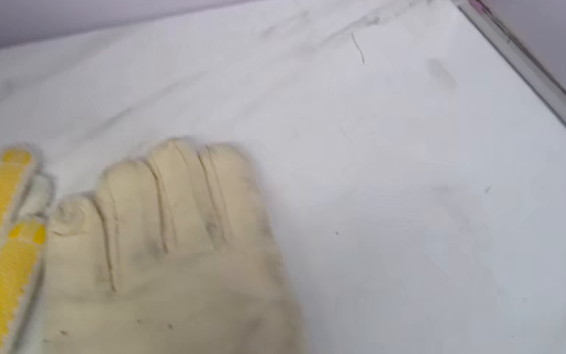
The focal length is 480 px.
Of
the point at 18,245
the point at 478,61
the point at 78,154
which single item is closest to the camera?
the point at 18,245

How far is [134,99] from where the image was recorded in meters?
0.363

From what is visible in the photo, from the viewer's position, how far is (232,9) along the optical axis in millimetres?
438

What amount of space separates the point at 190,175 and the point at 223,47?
0.154 m

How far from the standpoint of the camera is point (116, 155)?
12.87 inches

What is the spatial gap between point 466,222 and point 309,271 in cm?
10.3

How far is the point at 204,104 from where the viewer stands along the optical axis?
0.362m

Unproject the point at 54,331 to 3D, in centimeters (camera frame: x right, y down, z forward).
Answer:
(-12.2, 7.6, 24.5)

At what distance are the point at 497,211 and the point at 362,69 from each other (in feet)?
0.478

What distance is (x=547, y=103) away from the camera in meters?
0.372

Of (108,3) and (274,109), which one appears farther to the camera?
(108,3)

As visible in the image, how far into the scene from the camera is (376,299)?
27.2 cm

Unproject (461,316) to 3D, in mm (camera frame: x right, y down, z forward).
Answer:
(93, 68, 269)

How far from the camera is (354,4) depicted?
44.6cm

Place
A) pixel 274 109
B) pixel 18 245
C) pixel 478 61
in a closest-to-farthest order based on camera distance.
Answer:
pixel 18 245 → pixel 274 109 → pixel 478 61

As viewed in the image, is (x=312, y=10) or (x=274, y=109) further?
(x=312, y=10)

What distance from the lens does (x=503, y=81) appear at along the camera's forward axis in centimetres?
38.4

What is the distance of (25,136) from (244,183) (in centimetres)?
17.6

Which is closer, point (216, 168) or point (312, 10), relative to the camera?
point (216, 168)

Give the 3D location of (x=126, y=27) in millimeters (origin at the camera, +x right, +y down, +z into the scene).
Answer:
(-146, -130, 420)

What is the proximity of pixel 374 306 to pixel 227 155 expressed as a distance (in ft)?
0.398

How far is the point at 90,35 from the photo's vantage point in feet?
1.348

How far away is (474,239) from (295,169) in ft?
0.379
